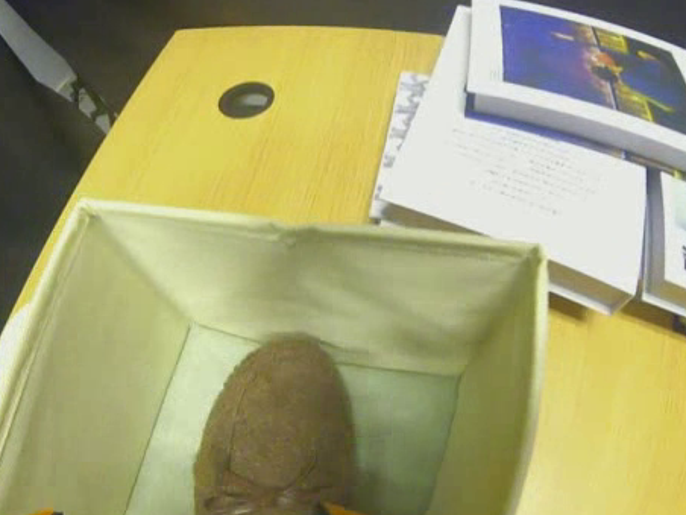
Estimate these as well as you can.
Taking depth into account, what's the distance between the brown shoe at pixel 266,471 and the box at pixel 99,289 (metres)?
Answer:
0.137m.
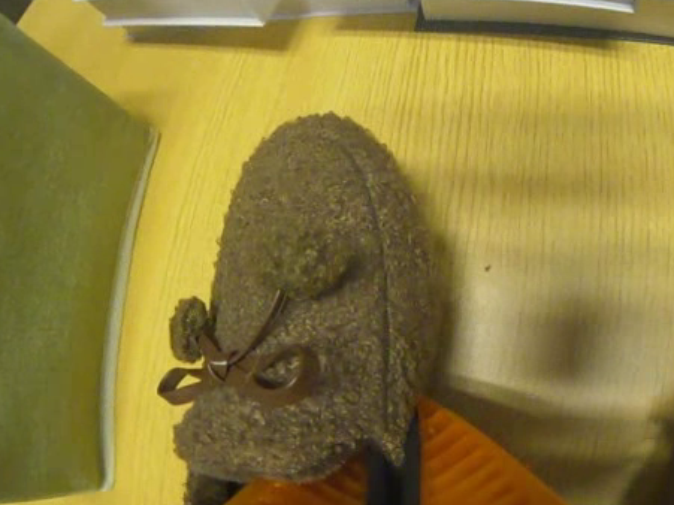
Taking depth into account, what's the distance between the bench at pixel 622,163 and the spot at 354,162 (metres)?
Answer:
0.136m.
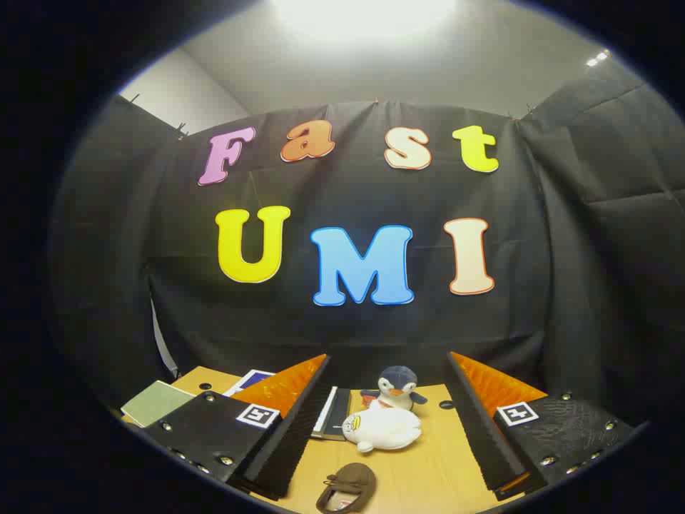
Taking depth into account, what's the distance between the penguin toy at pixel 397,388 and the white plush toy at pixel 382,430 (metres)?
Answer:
0.125m.
